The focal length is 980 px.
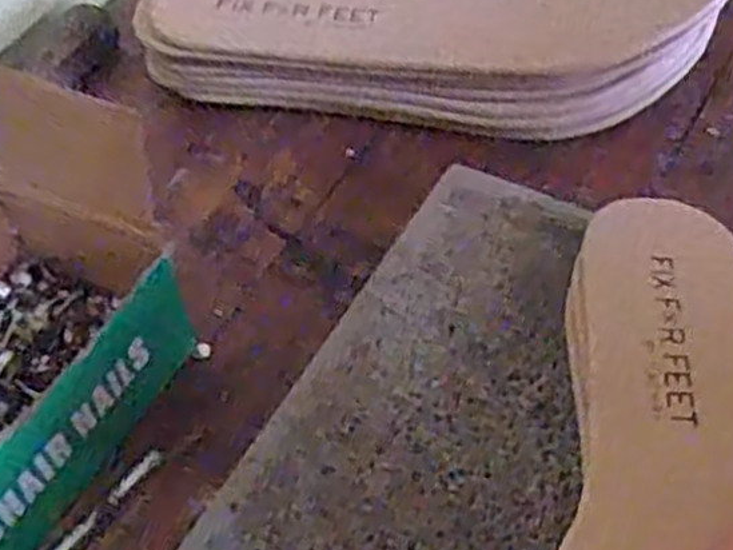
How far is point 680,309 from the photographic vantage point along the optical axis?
29.9 cm

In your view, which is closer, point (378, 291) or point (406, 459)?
point (406, 459)

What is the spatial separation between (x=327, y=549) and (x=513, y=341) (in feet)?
0.300

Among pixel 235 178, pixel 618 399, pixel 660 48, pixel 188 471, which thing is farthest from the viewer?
pixel 235 178

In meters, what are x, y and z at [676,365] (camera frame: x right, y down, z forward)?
(0.093, 0.027, 0.286)

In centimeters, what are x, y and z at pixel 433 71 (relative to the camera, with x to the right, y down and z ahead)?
(2.7, -8.0, 39.1)

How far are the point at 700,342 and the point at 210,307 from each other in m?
0.174

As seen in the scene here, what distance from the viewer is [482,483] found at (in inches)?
11.43

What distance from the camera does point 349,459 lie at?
0.299 metres

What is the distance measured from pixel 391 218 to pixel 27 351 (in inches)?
5.42

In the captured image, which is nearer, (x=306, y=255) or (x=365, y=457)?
(x=365, y=457)

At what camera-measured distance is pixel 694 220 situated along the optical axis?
32.9cm

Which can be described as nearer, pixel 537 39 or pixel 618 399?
pixel 618 399

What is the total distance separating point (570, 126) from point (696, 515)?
7.56 inches

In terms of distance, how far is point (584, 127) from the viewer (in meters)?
0.398

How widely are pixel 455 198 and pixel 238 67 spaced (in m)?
0.107

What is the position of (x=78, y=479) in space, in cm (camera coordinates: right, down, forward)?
(-8.4, 6.1, 30.4)

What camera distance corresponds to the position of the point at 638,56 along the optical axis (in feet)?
1.205

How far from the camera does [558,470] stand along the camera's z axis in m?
0.291

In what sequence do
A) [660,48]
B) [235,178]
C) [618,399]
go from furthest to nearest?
1. [235,178]
2. [660,48]
3. [618,399]

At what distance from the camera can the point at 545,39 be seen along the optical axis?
0.380 m

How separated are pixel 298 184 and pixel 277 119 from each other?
0.040 meters

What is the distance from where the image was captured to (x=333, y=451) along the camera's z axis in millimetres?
301
